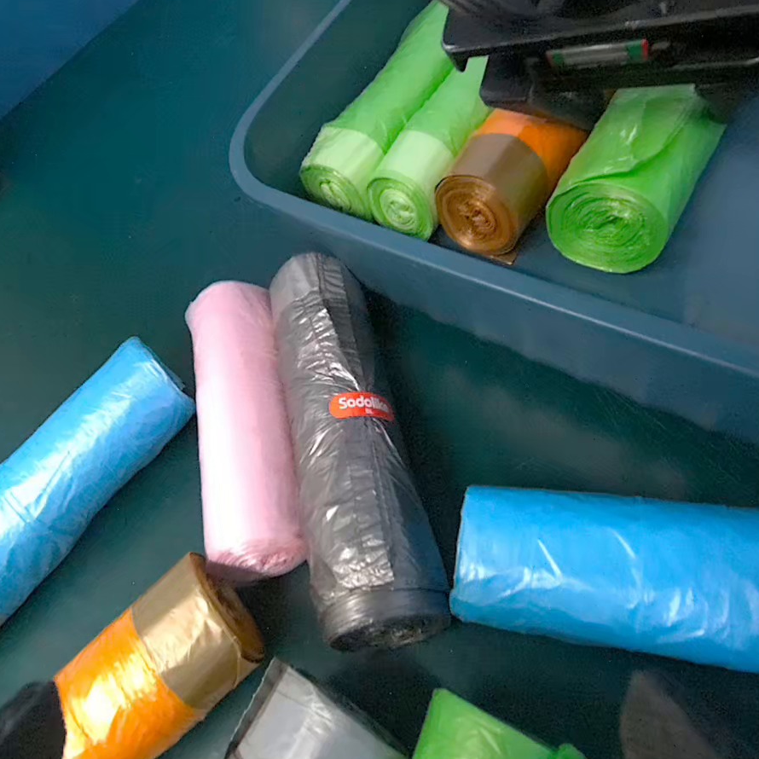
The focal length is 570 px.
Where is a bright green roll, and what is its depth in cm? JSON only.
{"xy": [622, 193], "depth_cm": 21.9}
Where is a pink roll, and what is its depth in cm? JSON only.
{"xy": [247, 459], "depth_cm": 23.4}
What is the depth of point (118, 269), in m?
0.384
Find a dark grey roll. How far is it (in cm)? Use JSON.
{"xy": [373, 547], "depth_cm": 18.8}
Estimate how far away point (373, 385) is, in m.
0.232
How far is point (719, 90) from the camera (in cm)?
17.7
